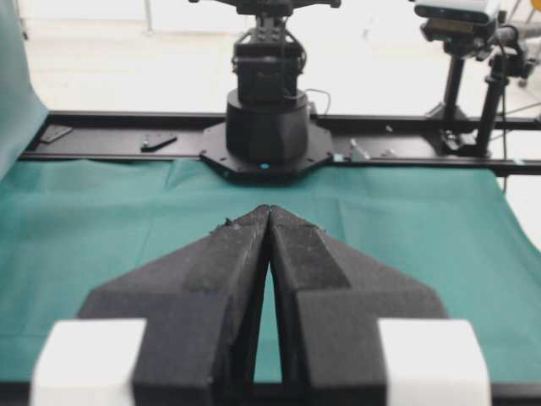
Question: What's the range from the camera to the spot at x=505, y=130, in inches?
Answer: 33.5

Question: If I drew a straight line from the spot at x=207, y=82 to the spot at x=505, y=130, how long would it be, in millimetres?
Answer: 2267

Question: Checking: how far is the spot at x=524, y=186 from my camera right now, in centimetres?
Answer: 78.1

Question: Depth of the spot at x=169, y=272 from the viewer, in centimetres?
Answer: 7.2

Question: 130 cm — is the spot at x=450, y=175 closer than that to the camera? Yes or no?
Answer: yes

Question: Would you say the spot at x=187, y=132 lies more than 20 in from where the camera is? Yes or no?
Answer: yes

